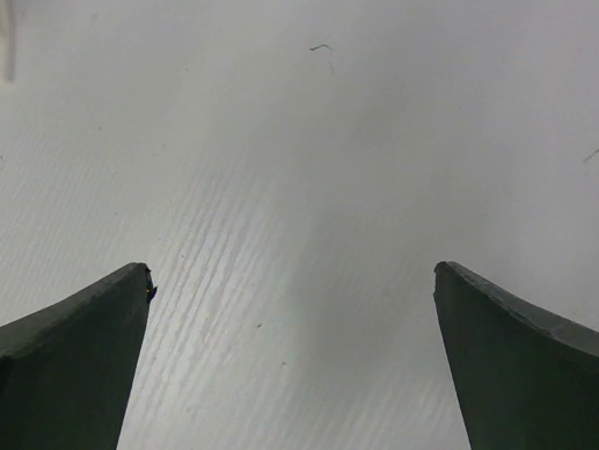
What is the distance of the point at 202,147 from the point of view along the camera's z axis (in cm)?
24.6

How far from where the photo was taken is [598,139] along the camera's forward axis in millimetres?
219

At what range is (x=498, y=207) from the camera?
22.2cm

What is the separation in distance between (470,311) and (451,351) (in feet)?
0.069

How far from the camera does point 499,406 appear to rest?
103mm

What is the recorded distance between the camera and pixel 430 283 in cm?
22.3

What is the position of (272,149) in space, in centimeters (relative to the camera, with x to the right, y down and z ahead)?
(-1.3, -3.7, 24.0)

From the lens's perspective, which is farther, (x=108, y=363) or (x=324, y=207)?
(x=324, y=207)

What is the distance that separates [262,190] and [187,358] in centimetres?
8.7

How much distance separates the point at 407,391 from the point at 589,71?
164 mm

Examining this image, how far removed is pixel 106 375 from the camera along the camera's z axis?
115 mm

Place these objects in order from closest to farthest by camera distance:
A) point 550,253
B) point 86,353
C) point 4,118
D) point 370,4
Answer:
point 86,353 < point 550,253 < point 370,4 < point 4,118

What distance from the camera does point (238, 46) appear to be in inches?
9.76

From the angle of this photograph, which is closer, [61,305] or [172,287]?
[61,305]

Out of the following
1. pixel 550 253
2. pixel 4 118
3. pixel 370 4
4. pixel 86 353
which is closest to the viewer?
pixel 86 353

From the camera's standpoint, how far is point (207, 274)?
239 mm

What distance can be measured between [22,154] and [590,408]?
273mm

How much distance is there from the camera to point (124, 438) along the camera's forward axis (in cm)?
23.8

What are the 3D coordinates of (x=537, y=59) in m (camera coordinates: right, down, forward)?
(0.108, -0.075, 0.226)

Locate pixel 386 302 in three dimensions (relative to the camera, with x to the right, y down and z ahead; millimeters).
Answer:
(39, 34, 226)

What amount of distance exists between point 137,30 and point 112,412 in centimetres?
20.4

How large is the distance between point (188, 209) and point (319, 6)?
4.66 inches
